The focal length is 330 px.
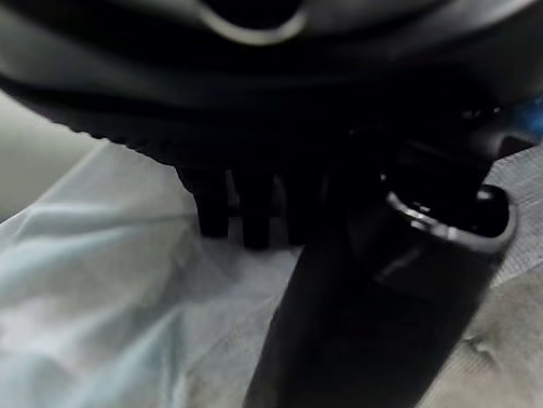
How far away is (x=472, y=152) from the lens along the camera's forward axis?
0.061 m

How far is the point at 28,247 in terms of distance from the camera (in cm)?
16.4

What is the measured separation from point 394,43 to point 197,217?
11.8 cm

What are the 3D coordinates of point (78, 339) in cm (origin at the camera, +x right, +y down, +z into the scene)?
(-8.8, 6.2, 15.2)

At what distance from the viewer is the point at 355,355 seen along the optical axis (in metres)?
0.071

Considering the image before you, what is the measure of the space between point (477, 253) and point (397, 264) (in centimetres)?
1.5

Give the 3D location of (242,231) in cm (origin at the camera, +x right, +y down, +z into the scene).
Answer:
(-1.1, 1.1, 13.1)

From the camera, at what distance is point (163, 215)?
0.160m

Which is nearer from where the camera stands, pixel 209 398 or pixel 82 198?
pixel 209 398

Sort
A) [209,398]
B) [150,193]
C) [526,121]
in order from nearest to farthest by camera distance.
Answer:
[526,121] < [209,398] < [150,193]

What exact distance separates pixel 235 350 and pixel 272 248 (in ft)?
0.150

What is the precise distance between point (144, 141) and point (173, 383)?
111mm

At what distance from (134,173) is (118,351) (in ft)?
0.277

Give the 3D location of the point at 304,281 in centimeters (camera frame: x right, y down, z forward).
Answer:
(0.8, 1.8, 7.6)

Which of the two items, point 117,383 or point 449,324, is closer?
point 449,324

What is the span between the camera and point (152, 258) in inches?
6.05

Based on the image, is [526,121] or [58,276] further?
[58,276]

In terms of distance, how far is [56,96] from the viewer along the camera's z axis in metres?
0.063

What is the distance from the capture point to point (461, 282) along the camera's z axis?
0.196 feet

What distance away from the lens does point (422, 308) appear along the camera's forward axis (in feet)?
0.206

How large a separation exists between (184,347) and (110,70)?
4.73 inches

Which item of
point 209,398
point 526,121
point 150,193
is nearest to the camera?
point 526,121

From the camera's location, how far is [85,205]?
0.562 ft
